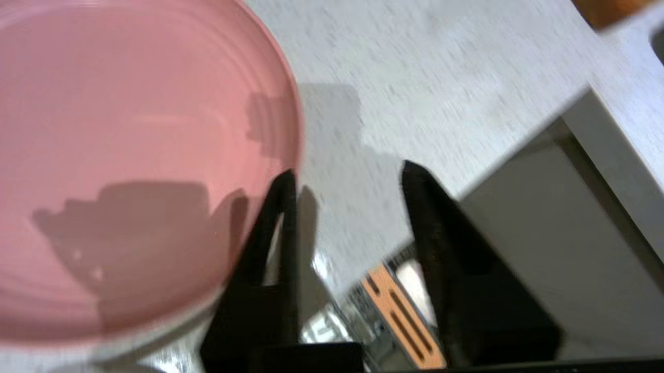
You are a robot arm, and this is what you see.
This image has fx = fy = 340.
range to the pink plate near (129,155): 19 centimetres
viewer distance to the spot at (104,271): 18 centimetres
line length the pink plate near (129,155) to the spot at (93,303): 8 centimetres
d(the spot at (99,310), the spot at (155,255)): 4 centimetres
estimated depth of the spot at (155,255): 19 centimetres
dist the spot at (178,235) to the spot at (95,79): 11 centimetres
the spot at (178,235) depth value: 19 centimetres
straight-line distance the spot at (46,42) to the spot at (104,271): 14 centimetres
